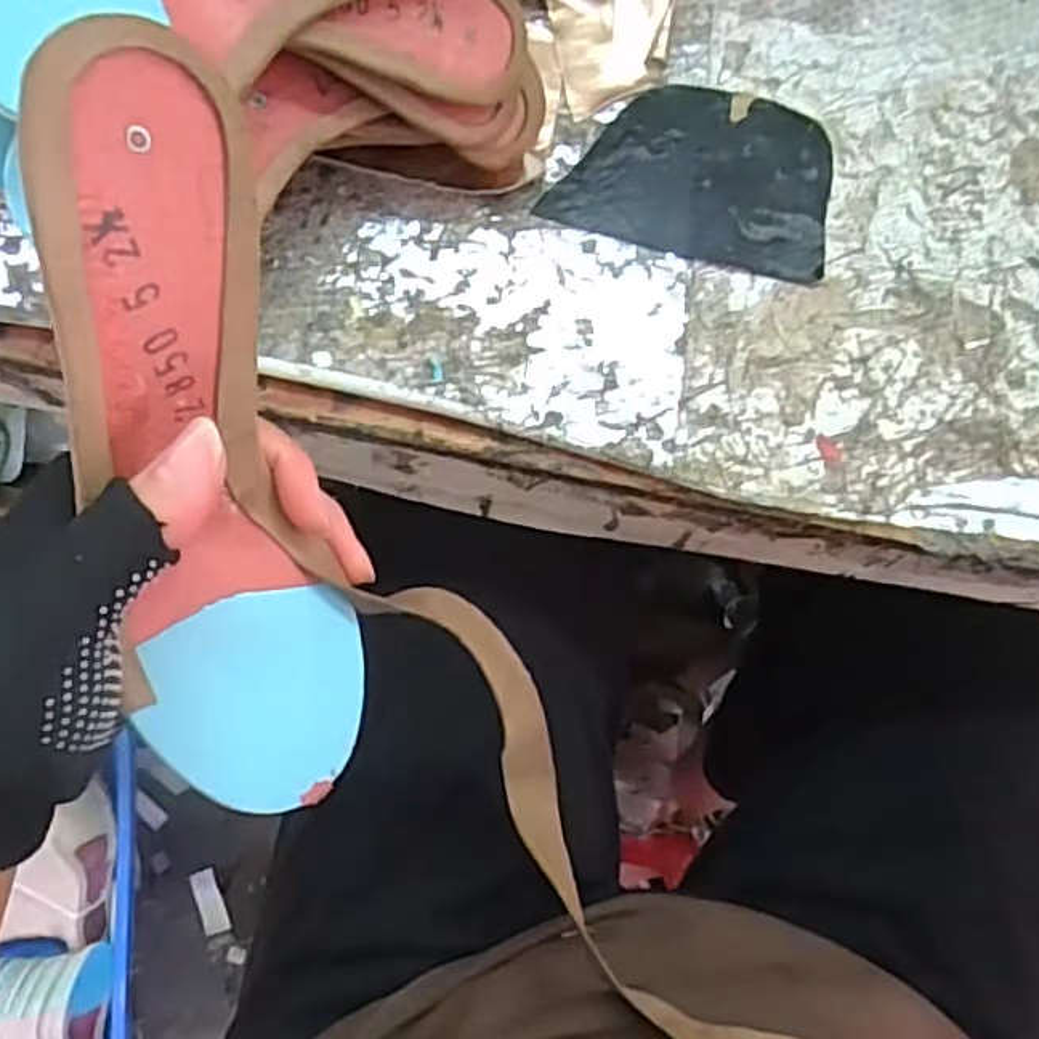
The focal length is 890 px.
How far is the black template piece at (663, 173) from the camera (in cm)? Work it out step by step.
Opposite edges: (532, 208), (825, 273)
Physical size: about 12.5 cm
Size in pixels = sqrt((825 - 532)^2 + (273 - 208)^2) = 300 px
Distance = focal length * physical size / size in pixels = 890 * 12.5 / 300 = 37.1 cm
